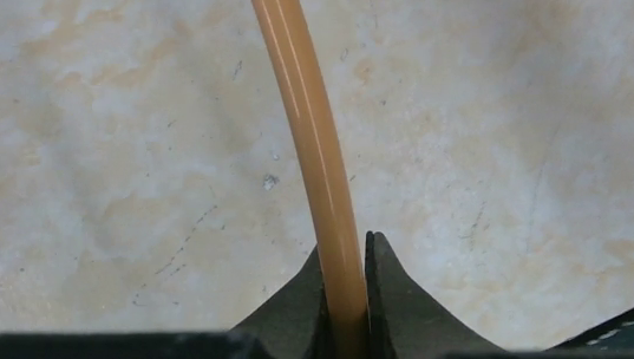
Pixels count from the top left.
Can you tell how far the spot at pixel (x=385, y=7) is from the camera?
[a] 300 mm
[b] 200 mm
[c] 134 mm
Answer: [a]
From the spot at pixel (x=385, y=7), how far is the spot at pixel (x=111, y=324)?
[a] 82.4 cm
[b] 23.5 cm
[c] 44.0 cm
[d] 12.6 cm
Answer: [b]
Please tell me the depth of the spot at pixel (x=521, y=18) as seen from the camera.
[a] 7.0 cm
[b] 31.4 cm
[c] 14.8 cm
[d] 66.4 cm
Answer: [b]
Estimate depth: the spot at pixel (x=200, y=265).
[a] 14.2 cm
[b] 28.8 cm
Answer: [b]
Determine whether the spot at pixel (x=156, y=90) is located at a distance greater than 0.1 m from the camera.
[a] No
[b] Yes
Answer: [b]
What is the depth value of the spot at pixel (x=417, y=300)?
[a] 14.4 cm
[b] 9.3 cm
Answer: [b]
